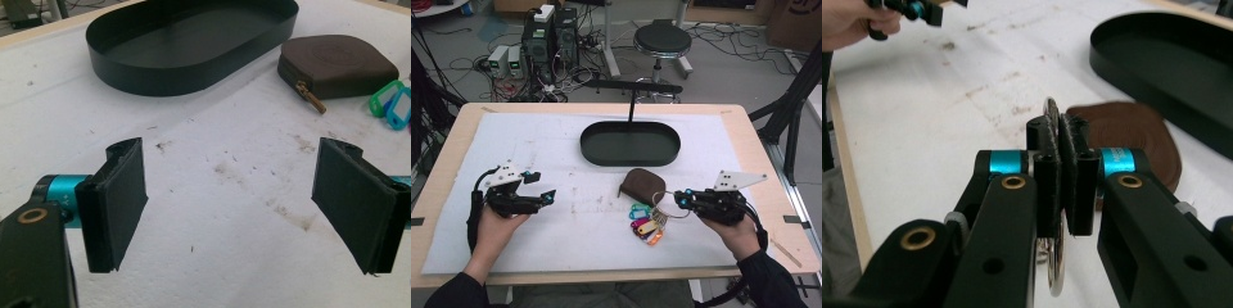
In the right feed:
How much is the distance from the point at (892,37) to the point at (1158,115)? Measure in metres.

0.456m

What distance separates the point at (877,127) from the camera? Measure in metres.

0.317m

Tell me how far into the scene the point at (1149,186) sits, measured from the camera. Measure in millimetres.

71mm

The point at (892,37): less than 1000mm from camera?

yes

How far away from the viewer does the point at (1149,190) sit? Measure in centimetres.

7.0cm

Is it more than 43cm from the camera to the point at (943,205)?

no

